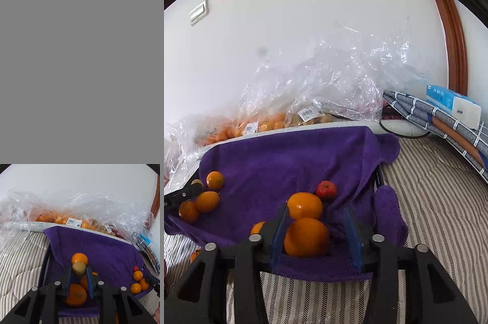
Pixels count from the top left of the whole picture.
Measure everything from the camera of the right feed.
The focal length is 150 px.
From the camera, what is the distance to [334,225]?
143mm

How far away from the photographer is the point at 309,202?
0.141 metres

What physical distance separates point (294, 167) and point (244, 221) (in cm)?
10.6

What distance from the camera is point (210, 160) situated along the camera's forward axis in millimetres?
263

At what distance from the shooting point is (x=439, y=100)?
0.258 metres

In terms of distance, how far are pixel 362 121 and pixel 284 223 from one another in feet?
0.744

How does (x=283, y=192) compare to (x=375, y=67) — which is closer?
(x=283, y=192)

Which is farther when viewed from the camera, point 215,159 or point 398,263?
point 215,159

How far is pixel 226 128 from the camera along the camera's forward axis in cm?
39.6

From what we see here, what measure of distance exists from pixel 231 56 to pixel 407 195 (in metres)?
0.539

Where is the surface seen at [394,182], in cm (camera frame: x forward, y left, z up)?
(18.8, -9.2, -2.6)

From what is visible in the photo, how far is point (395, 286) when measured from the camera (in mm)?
41

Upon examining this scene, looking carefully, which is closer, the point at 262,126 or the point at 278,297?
the point at 278,297

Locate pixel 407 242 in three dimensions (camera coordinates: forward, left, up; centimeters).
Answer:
(12.2, -8.3, -7.8)

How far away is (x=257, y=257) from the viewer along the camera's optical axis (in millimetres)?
59

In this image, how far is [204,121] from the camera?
13.10 inches

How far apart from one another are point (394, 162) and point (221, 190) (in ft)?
0.935
